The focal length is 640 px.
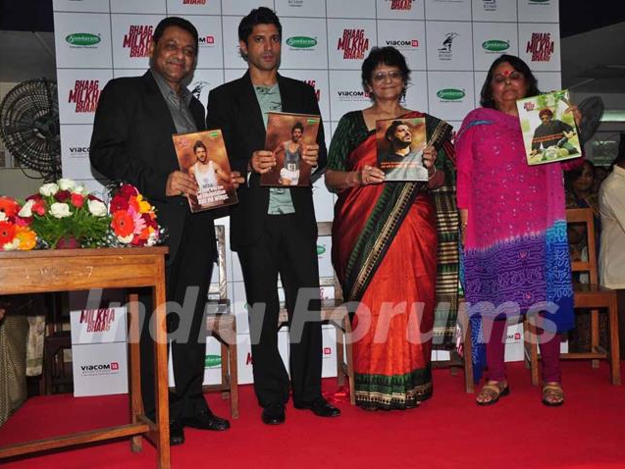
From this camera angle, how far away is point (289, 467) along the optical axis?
7.60ft

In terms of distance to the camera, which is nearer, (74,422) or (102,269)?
(102,269)

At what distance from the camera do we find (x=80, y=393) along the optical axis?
154 inches

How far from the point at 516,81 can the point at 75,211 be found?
2.12 m

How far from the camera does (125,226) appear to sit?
2.19m

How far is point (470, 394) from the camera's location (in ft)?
11.0

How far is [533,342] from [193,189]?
206 cm

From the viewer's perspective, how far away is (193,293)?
110 inches

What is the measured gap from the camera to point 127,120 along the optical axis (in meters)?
2.72

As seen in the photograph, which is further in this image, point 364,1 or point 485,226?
point 364,1

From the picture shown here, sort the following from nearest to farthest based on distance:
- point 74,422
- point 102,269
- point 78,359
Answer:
point 102,269 → point 74,422 → point 78,359

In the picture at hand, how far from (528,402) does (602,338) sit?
1.78m

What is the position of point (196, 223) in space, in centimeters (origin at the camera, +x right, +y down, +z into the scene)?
(-51, -5, 281)

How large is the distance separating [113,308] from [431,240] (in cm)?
212

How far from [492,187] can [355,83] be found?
1607 mm

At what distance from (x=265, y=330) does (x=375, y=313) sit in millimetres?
528

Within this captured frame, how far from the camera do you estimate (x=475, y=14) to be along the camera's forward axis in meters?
4.46

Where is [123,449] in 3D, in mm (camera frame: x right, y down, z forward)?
(-783, 891, 2651)

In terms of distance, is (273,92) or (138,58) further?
(138,58)

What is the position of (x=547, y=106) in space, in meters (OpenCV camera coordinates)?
(1.09, -0.59, 2.94)

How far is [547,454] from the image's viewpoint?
234 cm

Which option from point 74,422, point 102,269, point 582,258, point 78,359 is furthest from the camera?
point 582,258

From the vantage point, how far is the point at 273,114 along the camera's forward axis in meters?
2.68
